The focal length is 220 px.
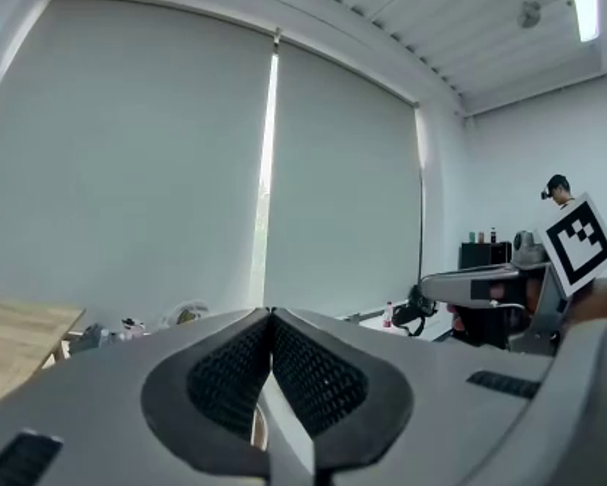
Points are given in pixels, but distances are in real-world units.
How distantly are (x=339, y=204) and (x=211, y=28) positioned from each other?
4.988 ft

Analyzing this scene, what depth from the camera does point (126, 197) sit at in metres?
0.868

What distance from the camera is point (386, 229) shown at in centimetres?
186.1

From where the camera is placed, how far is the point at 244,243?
4.094ft

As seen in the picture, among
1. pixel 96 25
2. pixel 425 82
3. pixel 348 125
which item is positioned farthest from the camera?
pixel 425 82

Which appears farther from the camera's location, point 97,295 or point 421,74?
point 421,74

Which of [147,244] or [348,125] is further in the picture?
[348,125]

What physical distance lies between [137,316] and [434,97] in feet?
10.579

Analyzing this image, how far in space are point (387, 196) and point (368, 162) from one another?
347 mm

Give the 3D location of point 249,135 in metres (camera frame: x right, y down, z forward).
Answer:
(-0.311, -0.638, 1.185)

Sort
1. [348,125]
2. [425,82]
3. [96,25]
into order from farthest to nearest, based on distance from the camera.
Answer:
[425,82] > [348,125] > [96,25]

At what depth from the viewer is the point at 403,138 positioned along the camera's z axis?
6.472 ft

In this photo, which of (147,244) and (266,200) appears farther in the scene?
(266,200)

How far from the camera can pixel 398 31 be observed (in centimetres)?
138.6

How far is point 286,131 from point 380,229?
108.8 cm

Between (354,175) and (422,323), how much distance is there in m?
1.390

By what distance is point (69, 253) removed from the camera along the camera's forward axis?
2.417 ft

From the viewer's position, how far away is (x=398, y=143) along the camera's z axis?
1917 millimetres

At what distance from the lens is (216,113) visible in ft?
3.466

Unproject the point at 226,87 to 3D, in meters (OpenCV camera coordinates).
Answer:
(-0.446, -0.932, 1.061)

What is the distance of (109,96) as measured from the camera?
2.344 ft

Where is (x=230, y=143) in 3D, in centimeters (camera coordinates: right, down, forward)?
(-41.1, -56.9, 112.9)

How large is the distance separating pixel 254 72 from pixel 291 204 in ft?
3.018
